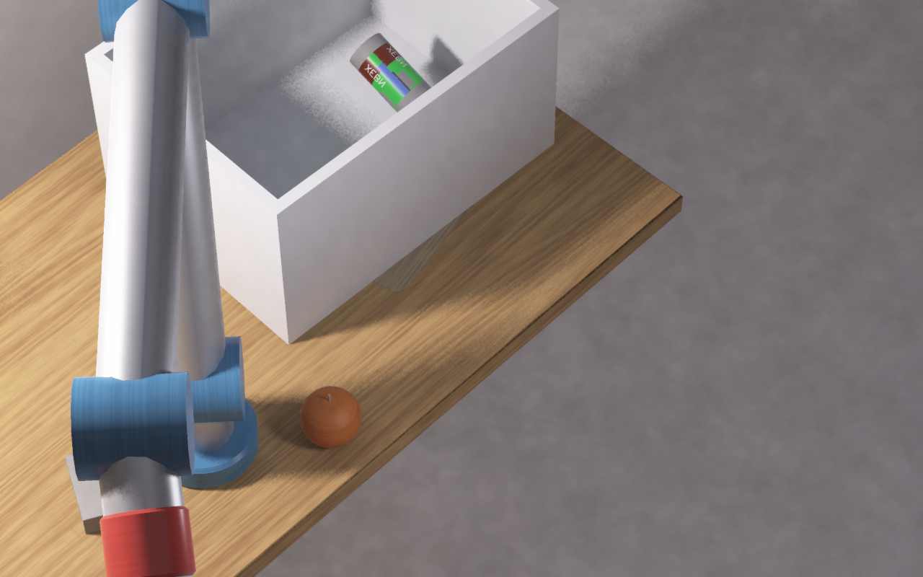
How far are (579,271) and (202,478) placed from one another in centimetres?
48.0

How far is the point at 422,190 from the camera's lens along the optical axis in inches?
111.91

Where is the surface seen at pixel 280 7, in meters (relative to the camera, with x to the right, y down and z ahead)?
(-0.202, -0.312, 2.971)

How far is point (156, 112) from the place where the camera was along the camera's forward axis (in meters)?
2.276

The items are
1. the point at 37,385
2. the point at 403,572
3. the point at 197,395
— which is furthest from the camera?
the point at 403,572

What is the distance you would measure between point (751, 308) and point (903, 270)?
0.228m

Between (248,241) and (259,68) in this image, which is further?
(259,68)

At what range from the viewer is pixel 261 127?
3.011 m

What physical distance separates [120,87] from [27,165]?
1.048 meters

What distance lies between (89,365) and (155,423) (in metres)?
0.695

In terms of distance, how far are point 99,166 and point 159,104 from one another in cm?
71.5

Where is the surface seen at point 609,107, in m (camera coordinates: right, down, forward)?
(0.218, -0.266, 3.926)

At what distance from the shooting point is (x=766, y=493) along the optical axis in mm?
3518

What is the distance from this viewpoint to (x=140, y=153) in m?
2.256

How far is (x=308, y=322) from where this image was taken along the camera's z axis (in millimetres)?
2833

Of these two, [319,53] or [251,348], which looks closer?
[251,348]

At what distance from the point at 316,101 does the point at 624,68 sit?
1.029 metres

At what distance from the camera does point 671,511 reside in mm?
3502

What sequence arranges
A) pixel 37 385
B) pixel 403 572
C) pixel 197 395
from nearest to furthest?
pixel 197 395
pixel 37 385
pixel 403 572

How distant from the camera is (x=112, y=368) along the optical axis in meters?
2.171

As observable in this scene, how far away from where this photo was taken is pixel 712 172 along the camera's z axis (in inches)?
151.55

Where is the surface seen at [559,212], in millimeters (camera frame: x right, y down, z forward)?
(108, -84, 2939)
